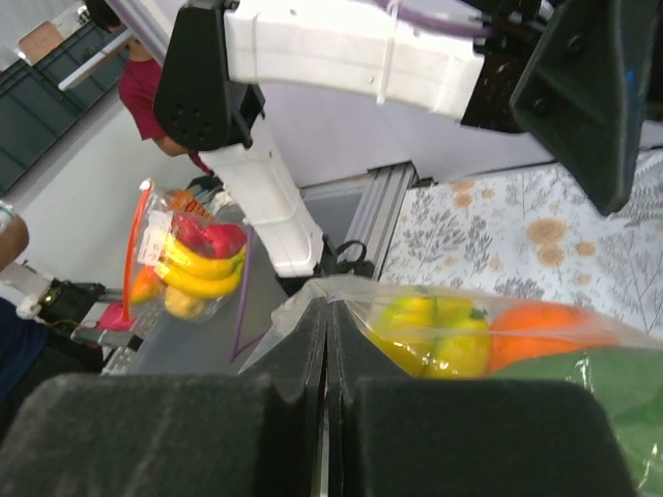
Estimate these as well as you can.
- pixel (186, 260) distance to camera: 73.5 cm
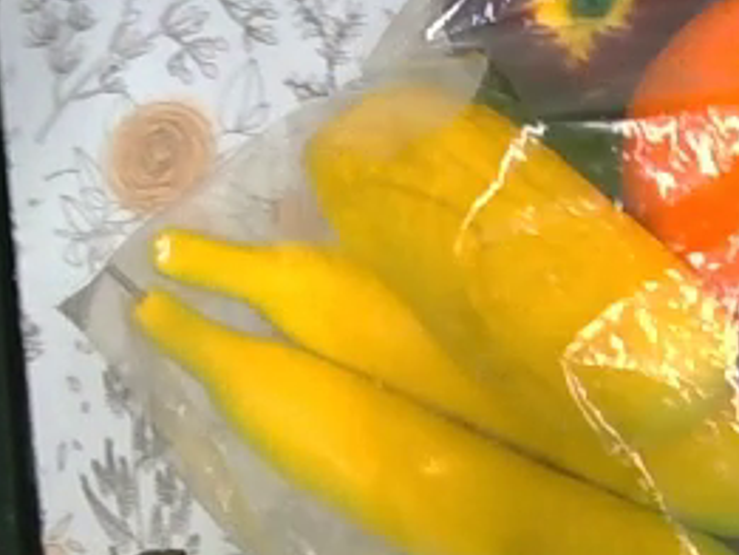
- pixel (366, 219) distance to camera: 25.9 cm
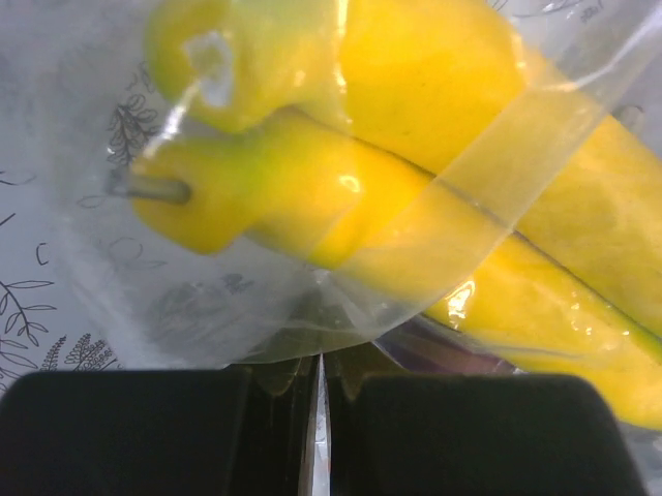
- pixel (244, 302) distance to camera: 12.9 cm
